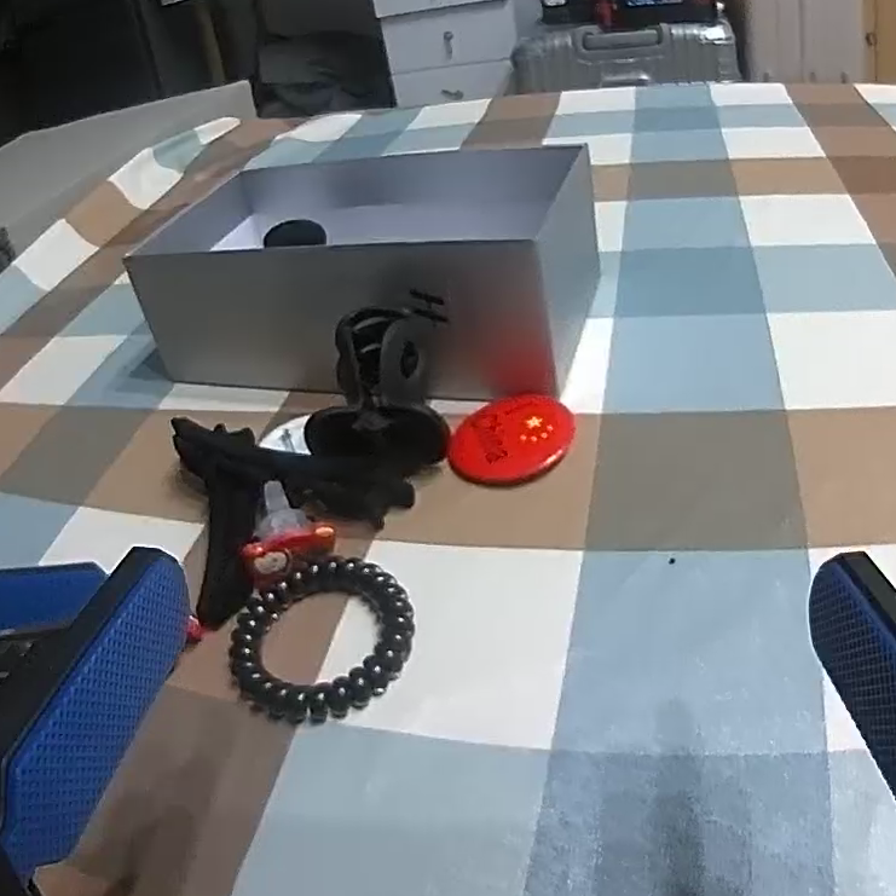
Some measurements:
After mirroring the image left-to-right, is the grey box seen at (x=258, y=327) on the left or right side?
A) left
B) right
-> B
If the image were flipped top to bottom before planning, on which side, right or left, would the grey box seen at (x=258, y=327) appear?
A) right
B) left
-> B
